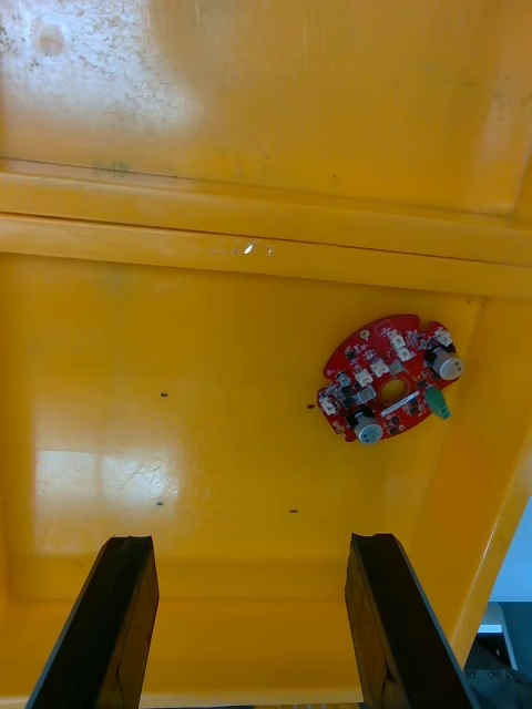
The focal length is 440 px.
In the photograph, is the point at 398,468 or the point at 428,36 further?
the point at 398,468

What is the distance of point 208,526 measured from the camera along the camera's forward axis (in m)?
0.315

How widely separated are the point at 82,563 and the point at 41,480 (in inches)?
3.05

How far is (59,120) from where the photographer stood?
21.8cm

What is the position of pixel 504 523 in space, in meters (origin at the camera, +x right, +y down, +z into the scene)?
(0.146, 0.105, 0.251)

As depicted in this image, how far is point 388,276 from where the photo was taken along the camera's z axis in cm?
19.3

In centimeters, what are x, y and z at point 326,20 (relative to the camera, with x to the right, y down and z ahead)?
(3.5, -15.9, 21.2)

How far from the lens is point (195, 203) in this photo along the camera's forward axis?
17.5cm

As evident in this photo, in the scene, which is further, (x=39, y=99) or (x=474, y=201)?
(x=474, y=201)

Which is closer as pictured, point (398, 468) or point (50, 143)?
point (50, 143)

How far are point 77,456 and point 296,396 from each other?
0.490 feet

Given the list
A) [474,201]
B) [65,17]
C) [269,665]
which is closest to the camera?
[65,17]

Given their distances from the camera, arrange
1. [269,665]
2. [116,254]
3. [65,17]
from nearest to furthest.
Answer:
[116,254] → [65,17] → [269,665]

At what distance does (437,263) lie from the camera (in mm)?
192

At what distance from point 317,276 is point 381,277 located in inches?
1.14

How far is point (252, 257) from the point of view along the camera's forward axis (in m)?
0.185

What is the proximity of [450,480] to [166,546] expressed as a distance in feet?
0.680

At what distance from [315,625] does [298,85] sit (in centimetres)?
36.9

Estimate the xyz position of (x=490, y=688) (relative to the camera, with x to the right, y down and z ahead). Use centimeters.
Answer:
(29.9, 43.9, 54.8)

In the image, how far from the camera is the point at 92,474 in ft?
0.953

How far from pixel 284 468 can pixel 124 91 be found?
0.244 metres

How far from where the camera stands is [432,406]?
0.916 ft

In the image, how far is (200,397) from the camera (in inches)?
10.90
